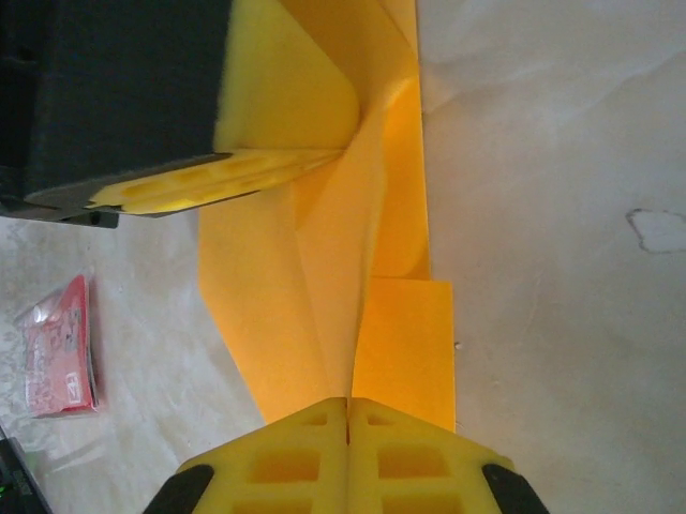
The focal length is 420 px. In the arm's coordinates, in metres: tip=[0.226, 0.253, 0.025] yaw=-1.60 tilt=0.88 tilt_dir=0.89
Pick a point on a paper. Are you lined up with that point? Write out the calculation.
Paper: at (291, 290)
Going straight down, the gripper lands at: (383, 407)
Error right in the image ≈ -0.035 m
Error up in the image ≈ 0.028 m
Image right, in the arm's axes = (cos(yaw), sin(yaw)) = (cos(-1.60), sin(-1.60)) = (-0.029, -1.000)
Image up, in the arm's axes = (-sin(yaw), cos(yaw)) = (1.000, -0.029)
Move = error right × image right + error up × image up = -0.035 × (-0.029, -1.000) + 0.028 × (1.000, -0.029) = (0.029, 0.034) m
Target = tip + move = (0.226, 0.253) + (0.029, 0.034) = (0.255, 0.287) m
Length of the move = √(0.029² + 0.034²) = 0.045 m
Lined up (within 0.02 m)? 0.045 ≥ 0.02, so no
